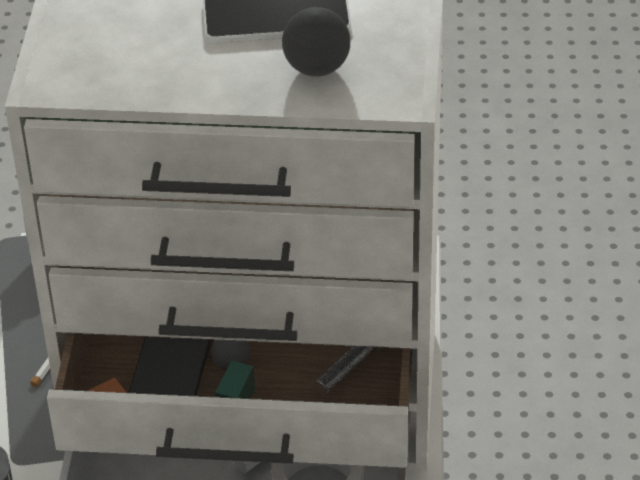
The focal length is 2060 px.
(1) Taking depth into account, what's the distance between point x=353, y=457 and the ball at pixel x=230, y=352, in metres?
Solution: 0.19 m.
(2) What distance separates the block at pixel x=237, y=382 from the camera, in metres?
Solution: 2.22 m.
(3) depth of the ball at pixel x=230, y=352
(in metres)
Solution: 2.25 m.
(4) What's the depth of point x=311, y=79 in this frame, in metres?
Solution: 2.00 m.
(5) Measure how far the block at pixel x=237, y=382 and point x=311, y=79 are from each other. (in metres)
Solution: 0.39 m.
